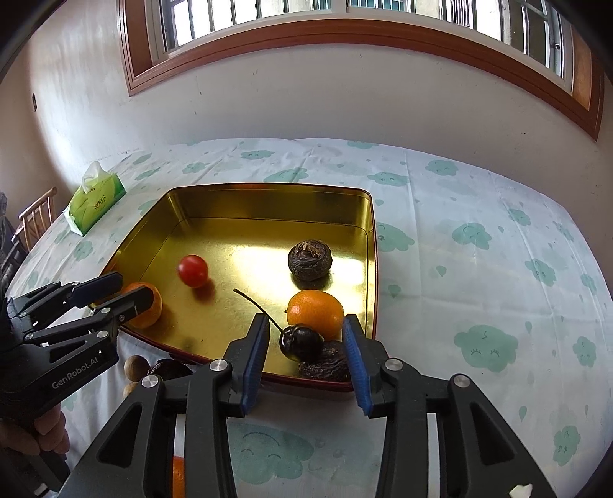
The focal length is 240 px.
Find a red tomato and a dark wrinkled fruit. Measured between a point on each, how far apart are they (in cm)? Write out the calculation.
Red tomato: at (192, 270), depth: about 19.3 cm
Dark wrinkled fruit: at (309, 260), depth: about 19.2 cm
Gap in the image plane: about 10.4 cm
Depth gap = 19.3 - 19.2 = 0.1 cm
Distance = sqrt(gap in the image plane^2 + depth gap^2) = sqrt(10.4^2 + 0.1^2) = 10.4 cm
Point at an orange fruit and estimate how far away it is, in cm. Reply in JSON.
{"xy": [318, 310], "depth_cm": 15.3}
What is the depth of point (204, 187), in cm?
24.3
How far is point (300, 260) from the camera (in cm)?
19.5
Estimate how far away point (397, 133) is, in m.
0.47
